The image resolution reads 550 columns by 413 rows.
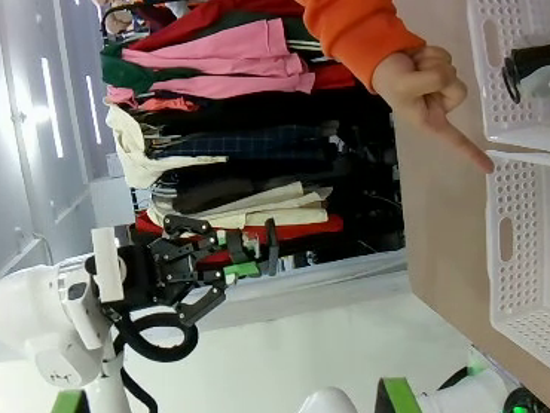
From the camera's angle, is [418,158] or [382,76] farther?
[418,158]

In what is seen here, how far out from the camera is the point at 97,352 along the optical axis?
0.630 metres

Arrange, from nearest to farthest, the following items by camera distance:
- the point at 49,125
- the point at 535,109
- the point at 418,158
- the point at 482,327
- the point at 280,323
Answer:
1. the point at 535,109
2. the point at 482,327
3. the point at 418,158
4. the point at 280,323
5. the point at 49,125

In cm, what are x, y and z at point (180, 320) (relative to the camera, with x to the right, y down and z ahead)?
(-10.9, 13.2, 60.9)

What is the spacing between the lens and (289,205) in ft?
6.828

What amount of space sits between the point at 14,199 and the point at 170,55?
2.424 meters

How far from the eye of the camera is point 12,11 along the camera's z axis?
412.4 cm

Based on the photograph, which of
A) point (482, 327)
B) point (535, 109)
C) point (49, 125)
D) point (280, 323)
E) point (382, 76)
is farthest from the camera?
point (49, 125)

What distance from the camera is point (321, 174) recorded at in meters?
2.067

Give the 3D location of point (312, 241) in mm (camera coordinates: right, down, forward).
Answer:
(160, 145, 2251)

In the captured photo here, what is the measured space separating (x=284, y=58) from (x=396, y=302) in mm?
1028

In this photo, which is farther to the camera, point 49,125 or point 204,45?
point 49,125

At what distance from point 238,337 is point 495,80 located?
1.658 meters

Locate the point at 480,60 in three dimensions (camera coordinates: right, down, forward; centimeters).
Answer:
(22.5, -16.0, 54.7)

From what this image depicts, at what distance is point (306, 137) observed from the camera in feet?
6.375

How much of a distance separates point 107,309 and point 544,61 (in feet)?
1.684

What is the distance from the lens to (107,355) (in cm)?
64.4

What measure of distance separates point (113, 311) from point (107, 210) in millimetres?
5859

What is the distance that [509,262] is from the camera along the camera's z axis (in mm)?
599

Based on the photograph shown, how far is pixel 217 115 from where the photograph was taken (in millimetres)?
1918

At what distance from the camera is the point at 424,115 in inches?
20.53

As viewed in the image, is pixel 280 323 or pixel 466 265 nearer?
pixel 466 265

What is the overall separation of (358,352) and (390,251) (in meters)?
0.680
